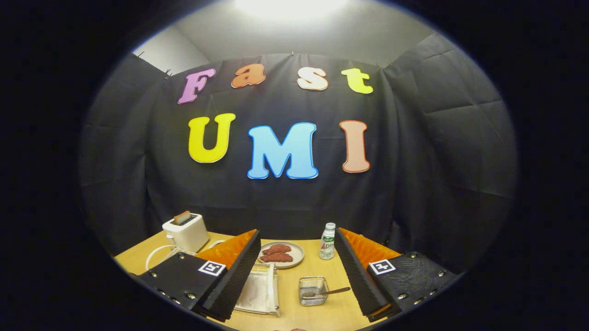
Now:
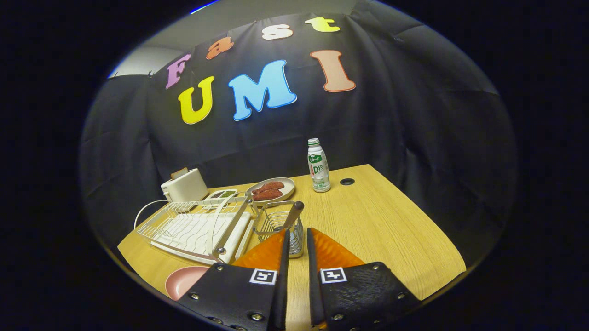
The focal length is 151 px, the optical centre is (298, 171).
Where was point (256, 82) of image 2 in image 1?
[280, 141]
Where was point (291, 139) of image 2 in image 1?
[302, 210]
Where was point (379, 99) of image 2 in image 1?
[384, 179]
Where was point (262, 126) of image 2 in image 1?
[275, 191]
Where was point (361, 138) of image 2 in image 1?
[360, 212]
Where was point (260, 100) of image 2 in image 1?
[280, 166]
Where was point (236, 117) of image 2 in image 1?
[250, 175]
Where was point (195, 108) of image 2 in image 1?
[206, 145]
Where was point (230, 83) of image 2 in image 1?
[251, 132]
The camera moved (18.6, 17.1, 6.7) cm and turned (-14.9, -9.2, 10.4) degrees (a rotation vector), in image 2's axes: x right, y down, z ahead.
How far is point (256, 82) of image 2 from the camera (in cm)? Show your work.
Same point in image 1: (280, 141)
Lens distortion: too large to triangulate
Depth: about 59.9 cm
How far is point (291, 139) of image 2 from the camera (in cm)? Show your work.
Same point in image 1: (302, 210)
Lens distortion: too large to triangulate
Depth: about 67.8 cm
